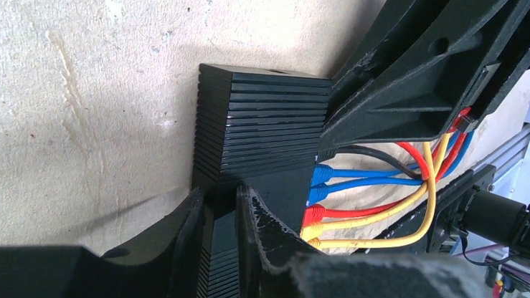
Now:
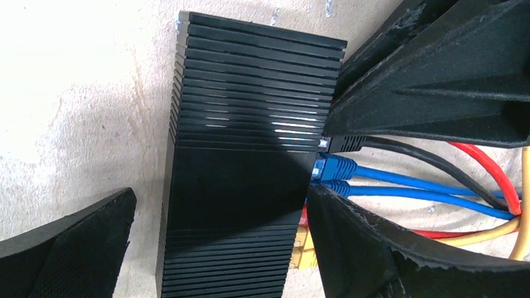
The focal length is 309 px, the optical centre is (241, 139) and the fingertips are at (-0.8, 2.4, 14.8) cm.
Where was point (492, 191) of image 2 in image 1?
[408, 165]
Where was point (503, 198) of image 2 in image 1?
[416, 168]
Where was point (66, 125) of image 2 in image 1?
out of view
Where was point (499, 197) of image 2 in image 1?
[413, 168]
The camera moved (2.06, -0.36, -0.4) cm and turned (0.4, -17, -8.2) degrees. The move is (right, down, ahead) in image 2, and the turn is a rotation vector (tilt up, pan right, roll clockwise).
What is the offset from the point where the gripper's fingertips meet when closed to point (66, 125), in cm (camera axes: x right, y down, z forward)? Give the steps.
Same point in image 1: out of view, so can't triangulate
Depth ~ 13.1 cm
Right of the camera = (x - centre x) * depth / focal length = (66 - 241) * 13.1 / 309 = -7.4 cm
Down from the camera = (y - centre y) * depth / focal length = (125 - 139) * 13.1 / 309 = -0.6 cm
From the fingertips = (right, down, depth) - fingertips = (-7.4, -0.6, 13.1) - (-0.8, 2.4, 14.8) = (-6.6, -3.0, -1.7) cm
Is that point where the fingertips would close? no
